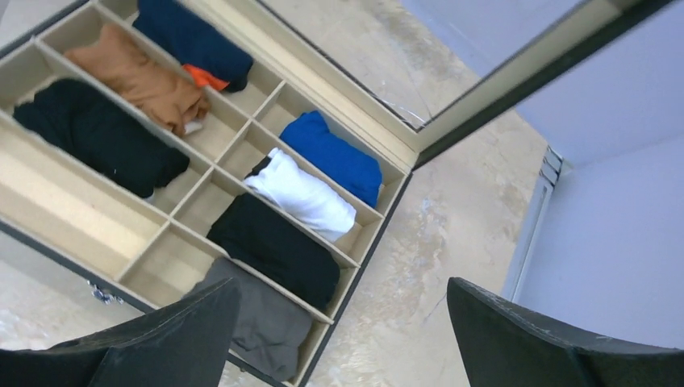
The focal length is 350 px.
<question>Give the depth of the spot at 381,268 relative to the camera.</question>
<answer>Approx. 39.6 cm</answer>
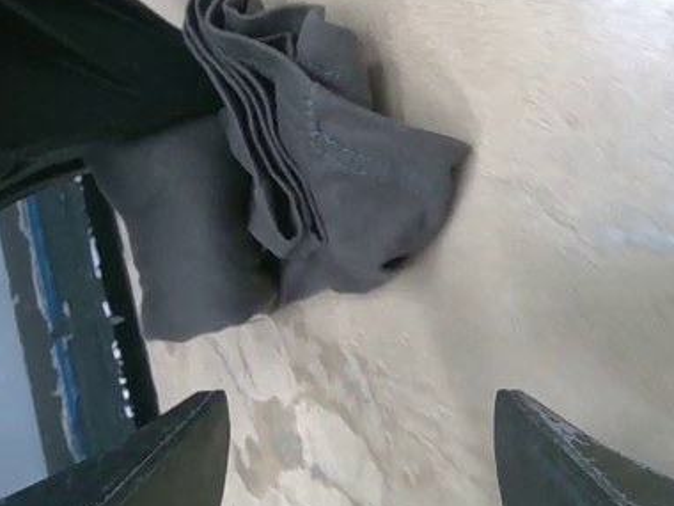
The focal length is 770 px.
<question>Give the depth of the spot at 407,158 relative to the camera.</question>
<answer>Approx. 18.6 cm</answer>
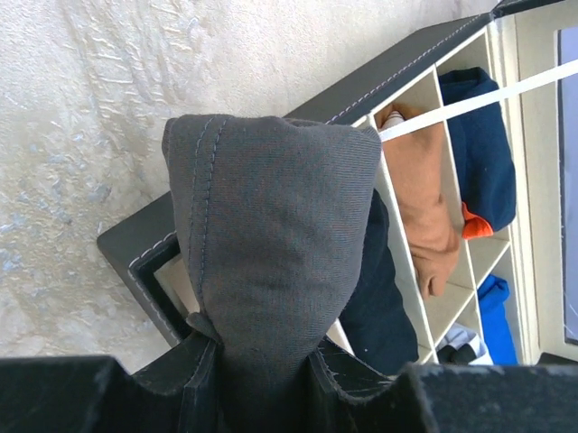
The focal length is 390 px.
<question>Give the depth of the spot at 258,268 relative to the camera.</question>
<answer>Approx. 9.9 cm</answer>
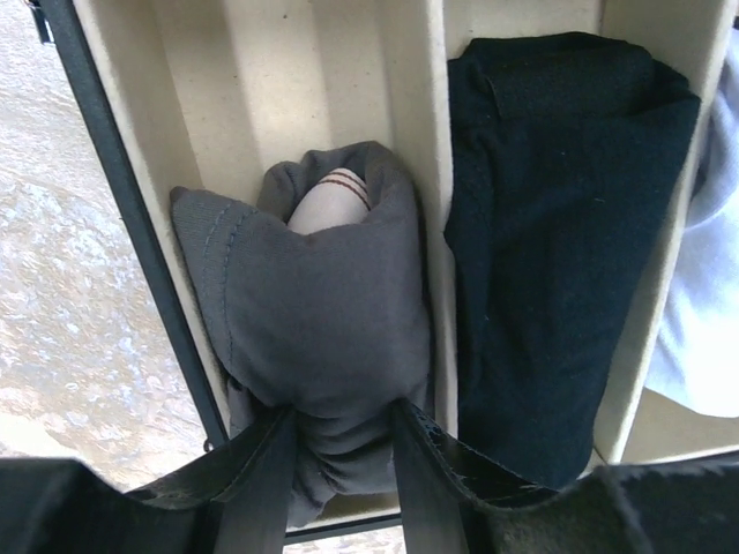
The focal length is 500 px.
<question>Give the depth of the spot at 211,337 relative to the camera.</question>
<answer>Approx. 11.5 cm</answer>
